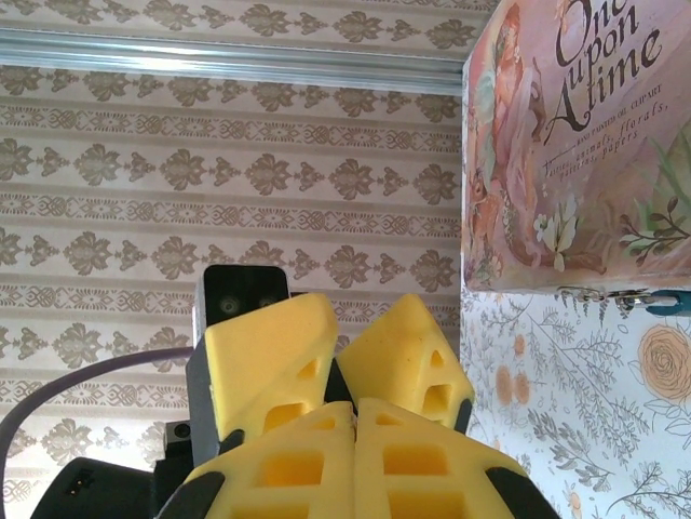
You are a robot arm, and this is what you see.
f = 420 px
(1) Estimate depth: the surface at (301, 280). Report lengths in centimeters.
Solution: Maybe 66.6 centimeters.
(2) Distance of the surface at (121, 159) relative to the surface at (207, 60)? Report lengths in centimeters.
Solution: 21.1 centimeters
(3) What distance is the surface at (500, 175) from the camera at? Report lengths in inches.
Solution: 9.8 inches.
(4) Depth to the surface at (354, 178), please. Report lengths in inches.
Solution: 27.0 inches or so.
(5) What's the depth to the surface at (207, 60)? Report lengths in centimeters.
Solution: I'd say 67.3 centimeters.
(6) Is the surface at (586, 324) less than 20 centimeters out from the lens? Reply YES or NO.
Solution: NO.
